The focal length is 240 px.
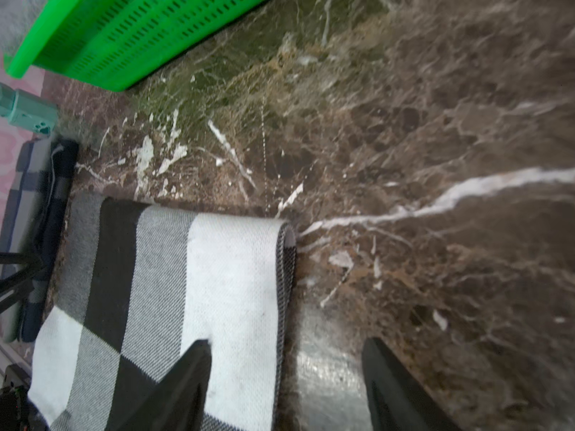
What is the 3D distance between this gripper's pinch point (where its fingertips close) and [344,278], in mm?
58

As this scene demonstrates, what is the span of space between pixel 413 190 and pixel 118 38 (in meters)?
0.273

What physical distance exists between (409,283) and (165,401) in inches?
4.43

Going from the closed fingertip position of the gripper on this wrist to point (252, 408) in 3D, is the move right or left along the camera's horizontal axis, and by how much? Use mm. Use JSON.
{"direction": "left", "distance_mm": 19}

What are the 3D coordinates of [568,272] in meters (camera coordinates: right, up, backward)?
(0.110, -0.021, -0.097)

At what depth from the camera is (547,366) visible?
3.78 inches

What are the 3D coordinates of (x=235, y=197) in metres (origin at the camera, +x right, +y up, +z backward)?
(-0.042, 0.014, -0.191)

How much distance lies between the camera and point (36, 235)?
1.125ft

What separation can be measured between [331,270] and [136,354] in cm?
17.2

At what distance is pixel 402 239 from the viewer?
12.7 centimetres

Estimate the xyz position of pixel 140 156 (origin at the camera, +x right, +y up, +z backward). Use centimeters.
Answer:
(-16.9, 6.3, -27.4)

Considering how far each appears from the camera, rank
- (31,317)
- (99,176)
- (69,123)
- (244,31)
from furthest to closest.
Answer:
(69,123) > (31,317) > (99,176) > (244,31)

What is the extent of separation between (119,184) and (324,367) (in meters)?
0.296

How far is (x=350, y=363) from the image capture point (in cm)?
13.2

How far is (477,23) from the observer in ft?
0.407

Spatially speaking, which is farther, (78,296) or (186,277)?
(78,296)

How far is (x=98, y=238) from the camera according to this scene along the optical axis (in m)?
0.252

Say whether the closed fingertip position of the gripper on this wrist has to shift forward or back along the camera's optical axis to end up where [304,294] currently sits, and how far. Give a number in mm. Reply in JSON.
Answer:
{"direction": "forward", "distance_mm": 56}

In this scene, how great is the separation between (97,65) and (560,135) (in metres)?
0.366

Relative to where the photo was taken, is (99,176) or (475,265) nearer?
(475,265)

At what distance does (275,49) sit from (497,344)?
21.8 cm

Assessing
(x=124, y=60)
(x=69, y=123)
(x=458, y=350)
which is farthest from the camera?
(x=69, y=123)

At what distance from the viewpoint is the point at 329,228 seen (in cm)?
14.8

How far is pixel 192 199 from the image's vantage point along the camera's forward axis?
0.711 ft

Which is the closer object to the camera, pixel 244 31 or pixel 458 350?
pixel 458 350

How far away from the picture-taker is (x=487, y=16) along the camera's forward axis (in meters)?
0.122

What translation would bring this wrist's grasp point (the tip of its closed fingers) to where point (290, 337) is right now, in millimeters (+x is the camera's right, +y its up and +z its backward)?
(3, -20, -56)
